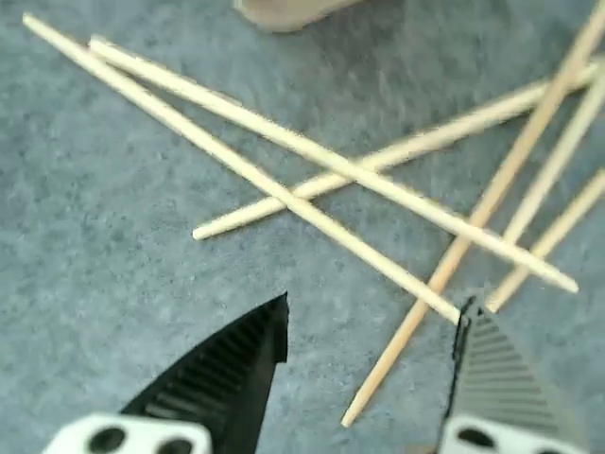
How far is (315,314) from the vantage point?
17.9 cm

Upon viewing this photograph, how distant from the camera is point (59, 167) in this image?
14.9 centimetres

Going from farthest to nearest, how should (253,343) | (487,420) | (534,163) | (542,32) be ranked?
(534,163), (542,32), (253,343), (487,420)

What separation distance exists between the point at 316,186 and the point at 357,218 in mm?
20

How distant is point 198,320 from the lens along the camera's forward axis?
180 millimetres

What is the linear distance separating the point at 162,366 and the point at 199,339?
0.024 m

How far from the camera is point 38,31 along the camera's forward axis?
12.8 centimetres

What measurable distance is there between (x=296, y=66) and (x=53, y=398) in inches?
7.48

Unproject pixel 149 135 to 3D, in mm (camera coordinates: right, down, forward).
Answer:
(-52, -31, 144)

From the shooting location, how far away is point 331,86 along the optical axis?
137mm

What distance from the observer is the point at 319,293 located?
0.173 m

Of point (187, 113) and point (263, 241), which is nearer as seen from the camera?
point (187, 113)

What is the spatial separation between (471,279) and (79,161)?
152mm

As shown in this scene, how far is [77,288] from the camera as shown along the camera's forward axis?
173 mm

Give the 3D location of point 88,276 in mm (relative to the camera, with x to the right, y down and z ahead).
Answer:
(-85, 20, 170)

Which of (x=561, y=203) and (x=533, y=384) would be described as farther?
(x=561, y=203)

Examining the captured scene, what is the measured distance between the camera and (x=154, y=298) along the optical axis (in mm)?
174

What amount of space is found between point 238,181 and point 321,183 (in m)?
0.029

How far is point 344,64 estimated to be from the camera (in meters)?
0.134

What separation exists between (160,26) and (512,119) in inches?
4.54

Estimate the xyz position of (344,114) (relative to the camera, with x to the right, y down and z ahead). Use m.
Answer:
(0.014, -0.037, 0.141)

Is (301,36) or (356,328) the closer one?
(301,36)

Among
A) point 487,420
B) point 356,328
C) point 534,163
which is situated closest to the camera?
point 487,420
